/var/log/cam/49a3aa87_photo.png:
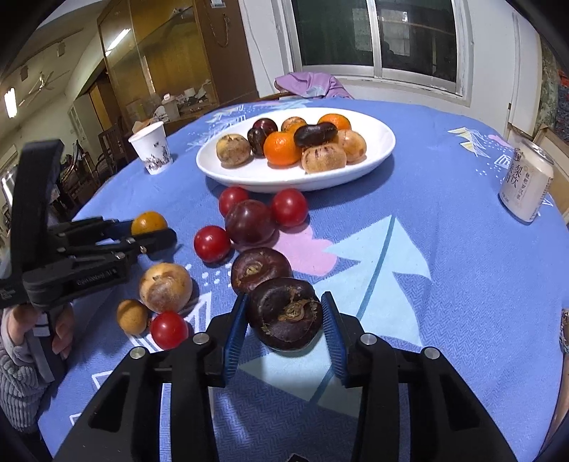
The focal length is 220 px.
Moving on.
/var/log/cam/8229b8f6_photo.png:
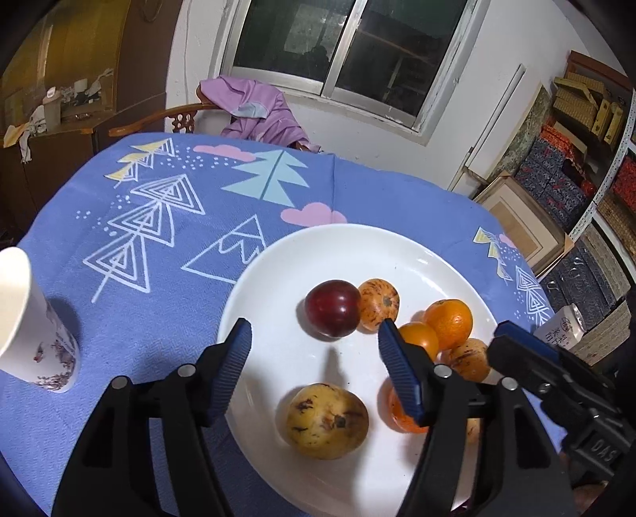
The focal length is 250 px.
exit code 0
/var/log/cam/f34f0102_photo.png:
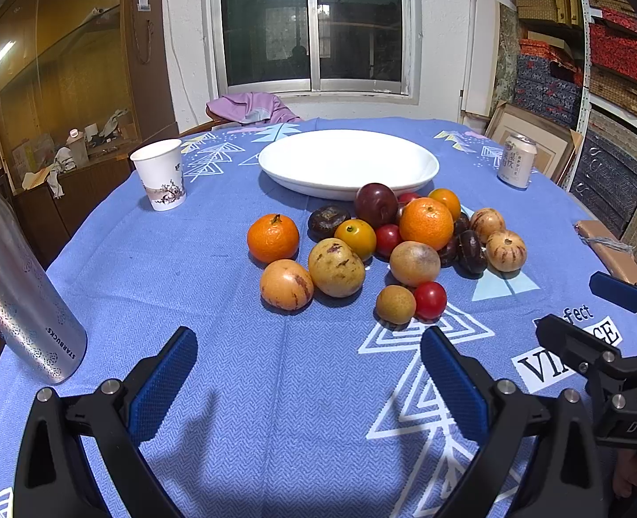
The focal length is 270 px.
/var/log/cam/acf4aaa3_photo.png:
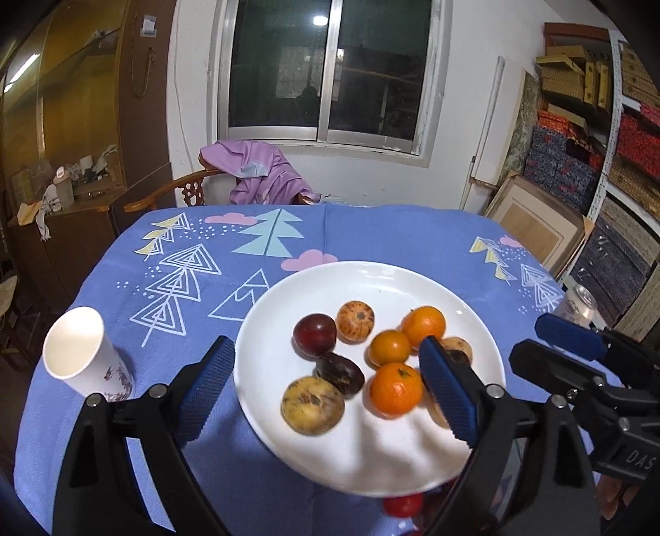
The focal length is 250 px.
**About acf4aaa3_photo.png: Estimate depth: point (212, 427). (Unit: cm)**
Point (212, 427) sits 16.8 centimeters from the camera.

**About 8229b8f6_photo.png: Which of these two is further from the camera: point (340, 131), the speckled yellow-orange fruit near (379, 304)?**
Depth comparison of point (340, 131) and the speckled yellow-orange fruit near (379, 304): the farther is point (340, 131).

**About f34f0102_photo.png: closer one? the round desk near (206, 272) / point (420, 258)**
Of the two, the round desk near (206, 272) and point (420, 258), the one nearest the camera is point (420, 258).

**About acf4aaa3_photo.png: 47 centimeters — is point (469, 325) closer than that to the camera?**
yes

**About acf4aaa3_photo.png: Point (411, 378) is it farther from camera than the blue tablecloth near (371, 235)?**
no

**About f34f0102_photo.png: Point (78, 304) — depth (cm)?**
The distance between the lens and point (78, 304) is 19.1 centimeters.

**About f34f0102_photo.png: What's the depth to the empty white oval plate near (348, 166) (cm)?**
Judging by eye, the empty white oval plate near (348, 166) is 39.3 centimeters from the camera.

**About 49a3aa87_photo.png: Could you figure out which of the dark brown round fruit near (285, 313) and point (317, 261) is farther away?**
Measured from the camera, the farther of the dark brown round fruit near (285, 313) and point (317, 261) is point (317, 261).

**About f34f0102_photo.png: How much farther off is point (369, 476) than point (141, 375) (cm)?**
The distance from the camera to point (369, 476) minus the distance to point (141, 375) comes out to 4.1 centimeters.

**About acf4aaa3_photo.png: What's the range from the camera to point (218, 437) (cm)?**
The distance from the camera to point (218, 437) is 16.2 centimeters.

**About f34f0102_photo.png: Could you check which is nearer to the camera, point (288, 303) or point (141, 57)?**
When point (288, 303) and point (141, 57) are compared by distance to the camera, the closer is point (288, 303).

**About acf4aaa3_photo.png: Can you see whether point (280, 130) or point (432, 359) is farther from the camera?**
Between point (432, 359) and point (280, 130), the one that lies farther from the camera is point (280, 130).

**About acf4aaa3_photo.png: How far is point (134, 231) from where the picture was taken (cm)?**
In camera coordinates, point (134, 231) has a depth of 37.3 centimeters.

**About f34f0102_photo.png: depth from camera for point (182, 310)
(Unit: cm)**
Measured from the camera, point (182, 310) is 19.9 centimeters away.

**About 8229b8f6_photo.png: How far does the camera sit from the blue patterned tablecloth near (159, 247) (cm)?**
The distance between the lens and the blue patterned tablecloth near (159, 247) is 19.0 centimeters.

